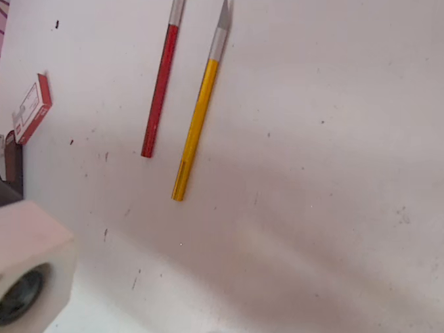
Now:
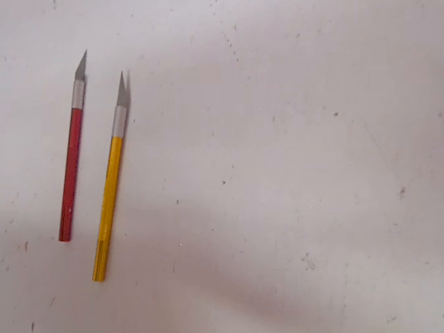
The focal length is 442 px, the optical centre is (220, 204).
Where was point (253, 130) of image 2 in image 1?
[363, 71]
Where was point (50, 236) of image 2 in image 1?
[132, 149]
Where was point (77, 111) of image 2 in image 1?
[173, 28]
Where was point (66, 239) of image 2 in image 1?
[148, 155]
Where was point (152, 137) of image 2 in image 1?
[250, 65]
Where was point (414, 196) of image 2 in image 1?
out of view
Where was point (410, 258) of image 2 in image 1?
out of view
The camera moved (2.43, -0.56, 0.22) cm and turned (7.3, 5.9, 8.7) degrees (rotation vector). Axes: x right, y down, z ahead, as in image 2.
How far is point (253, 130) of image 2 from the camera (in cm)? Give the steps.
Match in image 1: (363, 71)
Lens distortion: small, but non-square pixels can throw off triangulation
Depth ≈ 24.1 cm
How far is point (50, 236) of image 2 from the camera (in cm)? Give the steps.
Match in image 1: (132, 149)
Lens distortion: small
With the camera's turn undone = (132, 149) rotated by (-7.3, -5.9, -8.7) degrees = (81, 222)
Disparity in x = 81 − 50 = 31 px
Pixels from centre = 81 − 220 = -139 px
Depth = (focal length × move right − pixels from centre × move ahead) / disparity = (442 × 2.43 − (-139) × 0.22) / 31 = (1074.06 − (-30.58)) / 31 = 1104.64 / 31 = 35.6 cm
